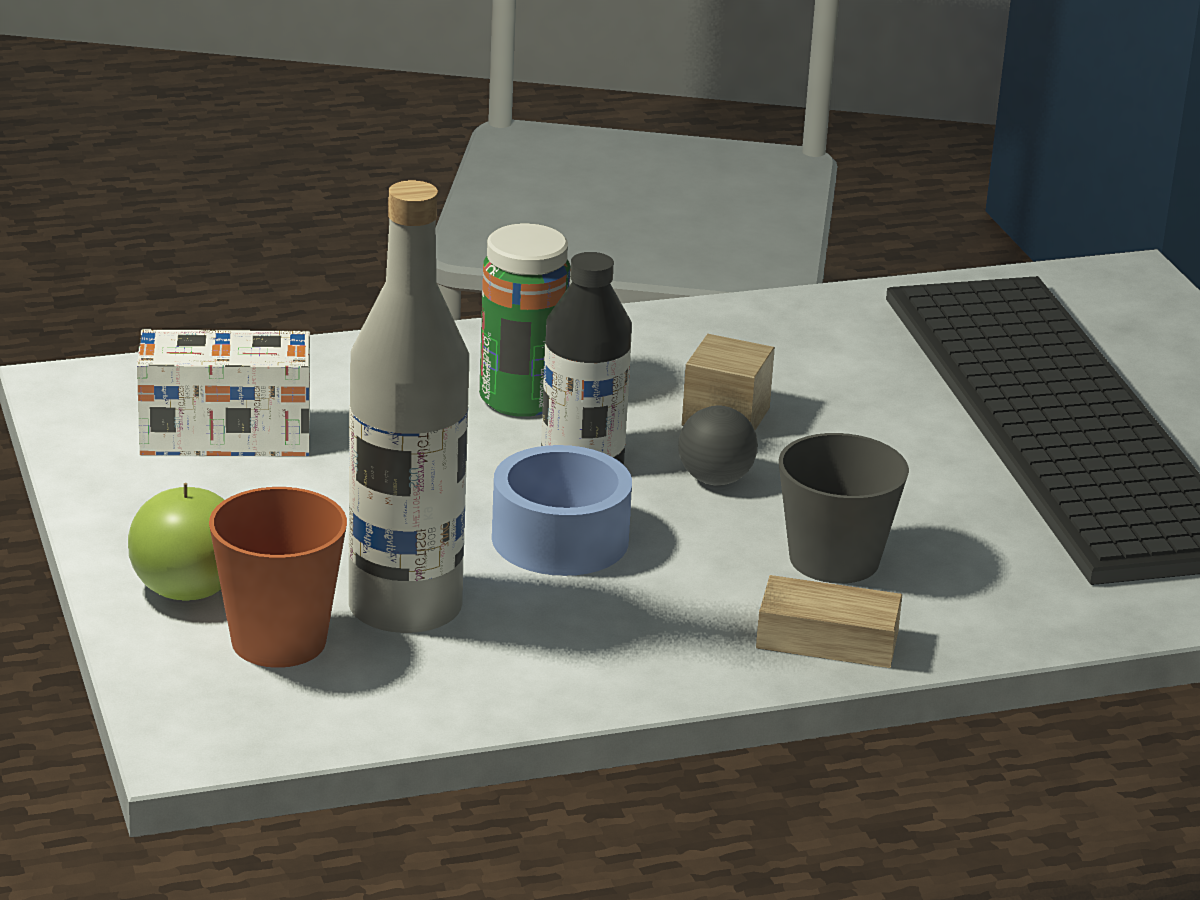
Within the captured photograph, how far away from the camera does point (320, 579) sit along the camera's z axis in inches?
77.39

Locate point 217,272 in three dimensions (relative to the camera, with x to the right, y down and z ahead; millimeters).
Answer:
(-541, -251, 4393)

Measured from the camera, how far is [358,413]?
1.98 m

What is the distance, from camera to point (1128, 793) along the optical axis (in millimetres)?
3399

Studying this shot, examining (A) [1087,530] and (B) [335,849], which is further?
(B) [335,849]

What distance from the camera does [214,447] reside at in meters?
2.22

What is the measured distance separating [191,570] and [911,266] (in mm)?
2619

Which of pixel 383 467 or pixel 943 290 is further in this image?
pixel 943 290

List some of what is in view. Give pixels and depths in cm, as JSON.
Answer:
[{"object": "bottle", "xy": [587, 362], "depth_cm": 217.4}, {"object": "keyboard", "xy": [1062, 425], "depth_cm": 229.0}]

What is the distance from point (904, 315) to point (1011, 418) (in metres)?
0.19

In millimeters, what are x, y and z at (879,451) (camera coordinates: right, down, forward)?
(192, 1, 2134)

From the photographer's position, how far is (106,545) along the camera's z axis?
2114 millimetres

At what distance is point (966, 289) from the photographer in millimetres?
2478

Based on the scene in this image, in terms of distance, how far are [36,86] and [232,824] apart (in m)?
1.99

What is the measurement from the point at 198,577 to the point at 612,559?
287 millimetres

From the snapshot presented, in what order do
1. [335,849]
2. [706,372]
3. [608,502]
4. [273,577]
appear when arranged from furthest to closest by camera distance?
[335,849], [706,372], [608,502], [273,577]

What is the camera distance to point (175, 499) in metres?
2.03

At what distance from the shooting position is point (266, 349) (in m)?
2.21
